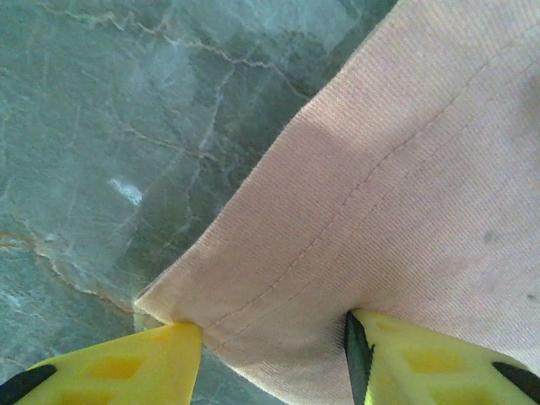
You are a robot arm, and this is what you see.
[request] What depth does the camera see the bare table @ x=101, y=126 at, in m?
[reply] That's 0.075 m.
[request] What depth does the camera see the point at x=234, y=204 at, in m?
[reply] That's 0.079 m.
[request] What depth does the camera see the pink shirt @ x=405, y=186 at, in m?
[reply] That's 0.080 m.
